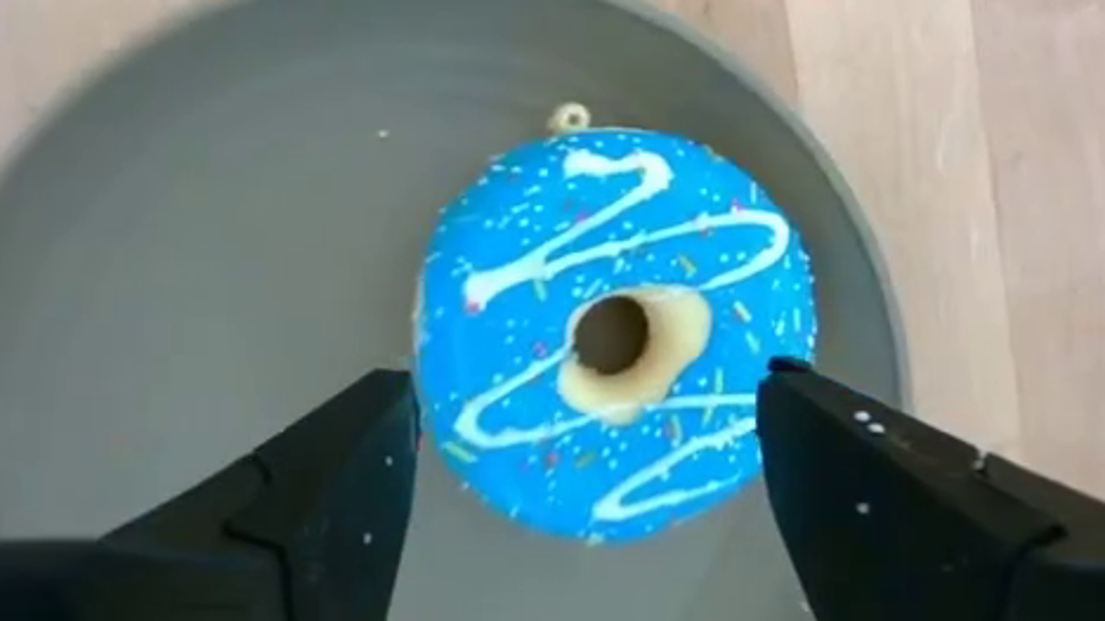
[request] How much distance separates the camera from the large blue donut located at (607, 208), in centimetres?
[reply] 13.9
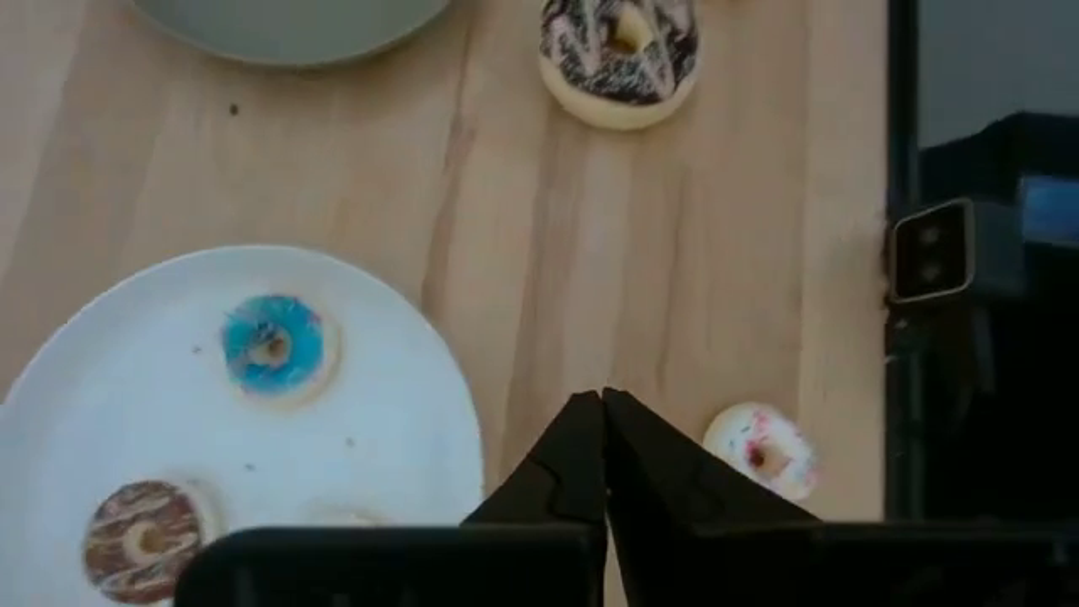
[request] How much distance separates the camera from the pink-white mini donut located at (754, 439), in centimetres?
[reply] 24.9
